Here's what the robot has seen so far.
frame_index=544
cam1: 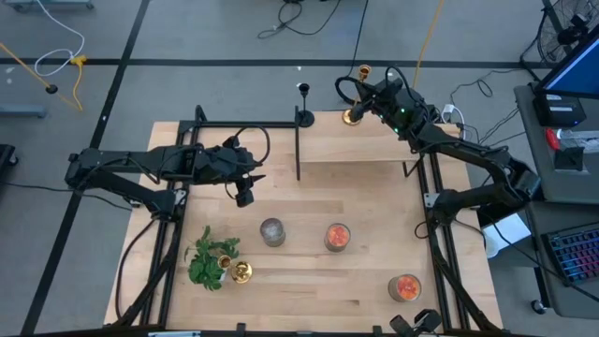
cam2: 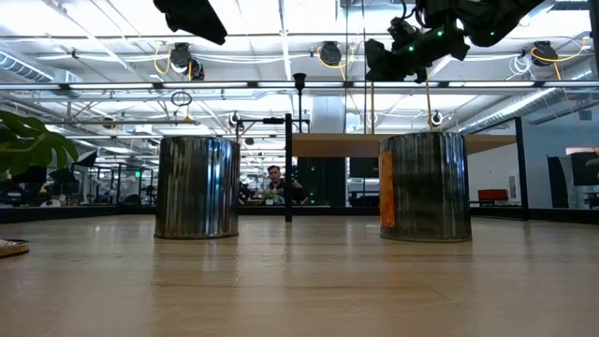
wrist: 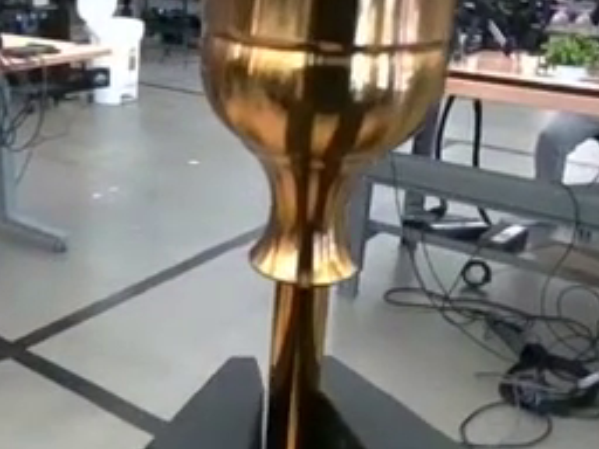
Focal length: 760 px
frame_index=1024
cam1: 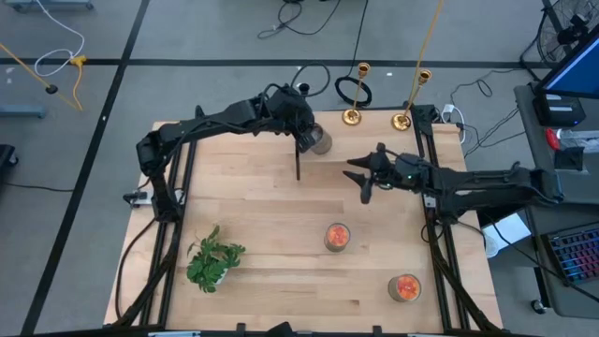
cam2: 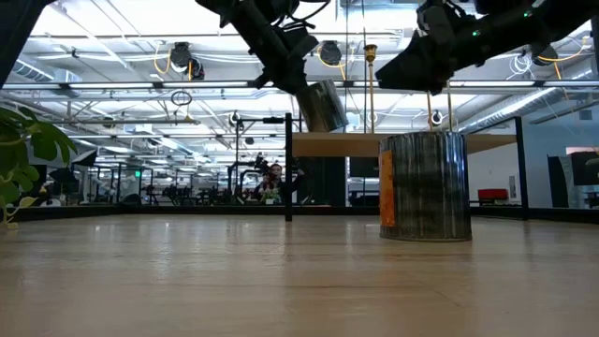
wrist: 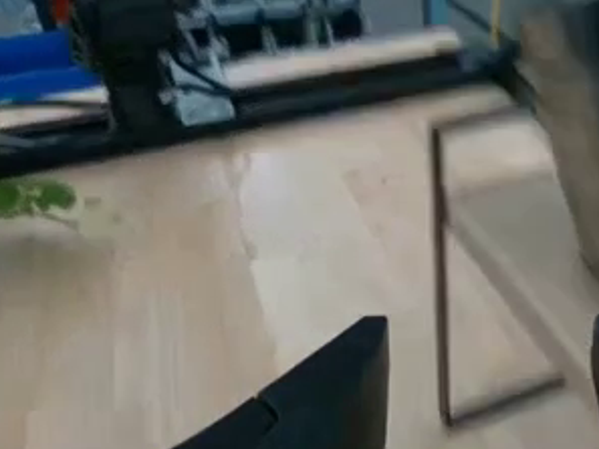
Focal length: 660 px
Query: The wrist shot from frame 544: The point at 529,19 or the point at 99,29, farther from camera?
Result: The point at 99,29 sits farther back.
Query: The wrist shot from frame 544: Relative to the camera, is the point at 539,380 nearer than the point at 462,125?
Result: yes
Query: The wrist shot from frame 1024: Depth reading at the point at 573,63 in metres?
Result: Somewhere near 0.17 m.
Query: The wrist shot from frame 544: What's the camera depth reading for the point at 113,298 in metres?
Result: The depth is 2.63 m.
